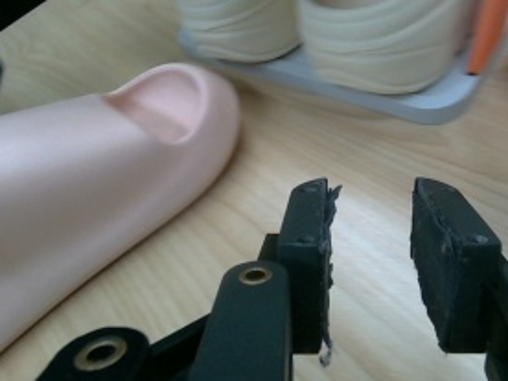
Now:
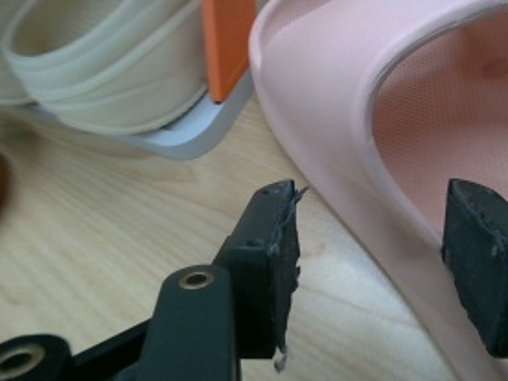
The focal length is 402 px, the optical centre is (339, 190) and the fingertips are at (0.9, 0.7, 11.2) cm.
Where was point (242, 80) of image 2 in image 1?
[491, 56]
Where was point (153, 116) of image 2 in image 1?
[415, 80]
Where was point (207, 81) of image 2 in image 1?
[463, 54]
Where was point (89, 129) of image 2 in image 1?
[353, 86]
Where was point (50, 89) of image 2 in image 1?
[340, 41]
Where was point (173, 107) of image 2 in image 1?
[431, 74]
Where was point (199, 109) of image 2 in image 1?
[450, 79]
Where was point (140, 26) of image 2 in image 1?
out of view
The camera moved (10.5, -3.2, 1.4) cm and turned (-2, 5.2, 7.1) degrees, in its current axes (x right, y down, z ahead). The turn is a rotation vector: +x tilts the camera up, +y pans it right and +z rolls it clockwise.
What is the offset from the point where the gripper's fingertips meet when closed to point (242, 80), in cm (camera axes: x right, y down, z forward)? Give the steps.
In image 1: (491, 56)
Lens distortion: small
With the camera's turn undone = (491, 56) rotated by (2, -5.2, -7.1) degrees = (434, 29)
Disparity in x = 434 - 242 = 192 px
Pixels from centre = 434 - 339 = 95 px
Depth = (focal length * move right - pixels from centre * move ahead) / disparity = (402 * 10.5 - 95 * 1.4) / 192 = (4221 - 133) / 192 = 4088 / 192 = 21.3 cm
Right of the camera = (x - centre x) * depth / focal length = (242 - 339) * 21.3 / 402 = -5.1 cm
Down from the camera = (y - centre y) * depth / focal length = (80 - 190) * 21.3 / 402 = -5.8 cm
From the fingertips = (right, down, depth) - fingertips = (-5.1, -5.8, 21.3) - (0.9, 0.7, 11.2) = (-6.0, -6.5, 10.1) cm
Between the fingers? no
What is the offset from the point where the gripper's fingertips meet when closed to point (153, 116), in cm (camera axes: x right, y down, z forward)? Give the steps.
In image 1: (415, 80)
Lens distortion: small
With the camera's turn undone = (415, 80) rotated by (2, -5.2, -7.1) degrees = (363, 60)
Disparity in x = 363 - 153 = 210 px
Pixels from centre = 363 - 339 = 24 px
Depth = (focal length * move right - pixels from centre * move ahead) / disparity = (402 * 10.5 - 24 * 1.4) / 210 = (4221 - 33.6) / 210 = 4187.4 / 210 = 19.9 cm
Right of the camera = (x - centre x) * depth / focal length = (153 - 339) * 19.9 / 402 = -9.2 cm
Down from the camera = (y - centre y) * depth / focal length = (116 - 190) * 19.9 / 402 = -3.7 cm
From the fingertips = (right, down, depth) - fingertips = (-9.2, -3.7, 19.9) - (0.9, 0.7, 11.2) = (-10.1, -4.4, 8.7) cm
Between the fingers? no
